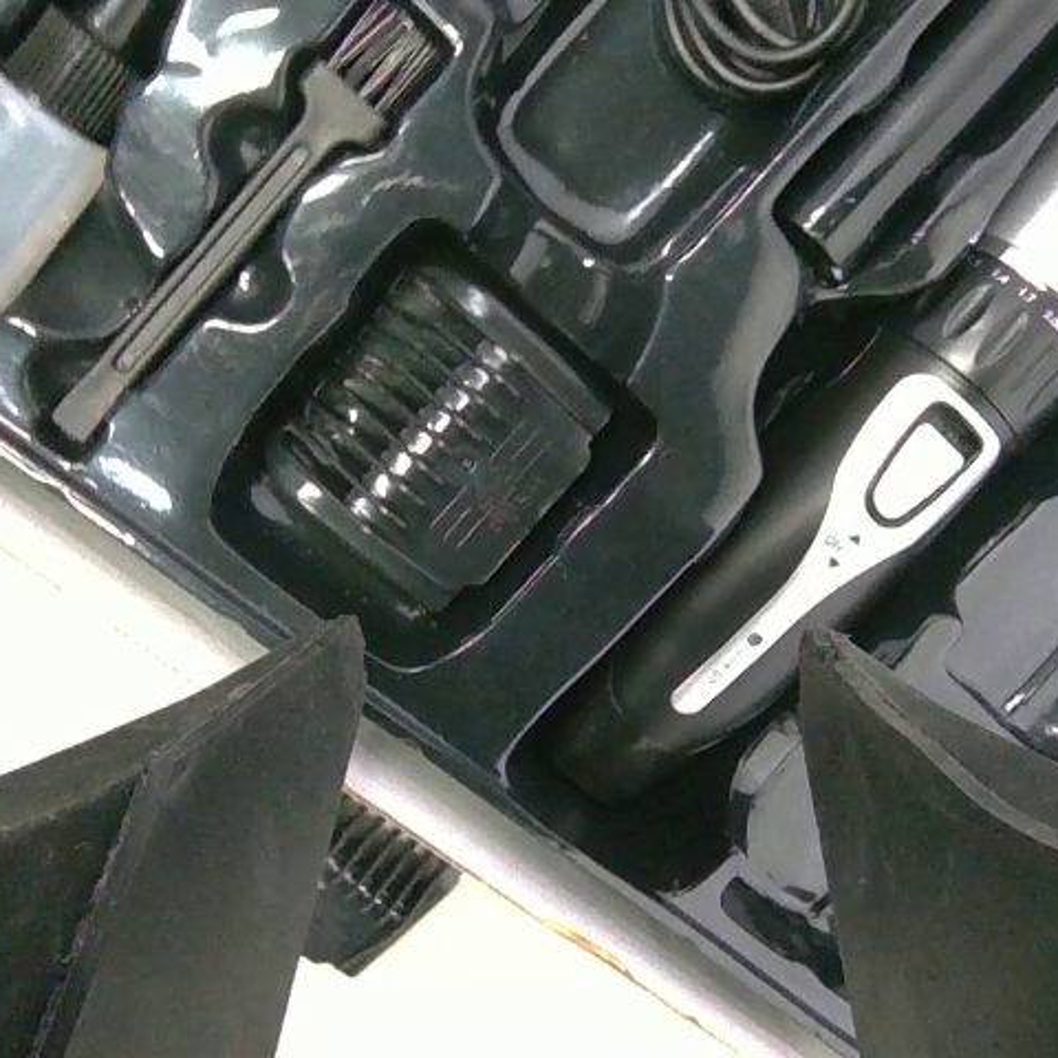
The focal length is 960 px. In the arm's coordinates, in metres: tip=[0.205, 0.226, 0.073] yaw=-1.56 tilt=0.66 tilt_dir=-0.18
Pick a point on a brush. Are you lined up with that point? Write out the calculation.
Brush: pixel (369, 78)
Spot straight below the gripper: (563, 609)
Offset right in the picture ≈ -0.027 m
Offset up in the picture ≈ 0.085 m
Picture right, in the arm's axes = (cos(yaw), sin(yaw)) = (cos(-1.56), sin(-1.56)) = (0.011, -1.000)
Picture up, in the arm's axes = (-sin(yaw), cos(yaw)) = (1.000, 0.011)
Move = offset right * picture right + offset up * picture up = -0.027 * (0.011, -1.000) + 0.085 * (1.000, 0.011) = (0.085, 0.028) m
Goal = tip + move = (0.205, 0.226) + (0.085, 0.028) = (0.290, 0.254) m
Distance to move = sqrt(0.085^2 + 0.028^2) = 0.089 m
Lined up (within 0.02 m)? 0.089 >= 0.02, so no
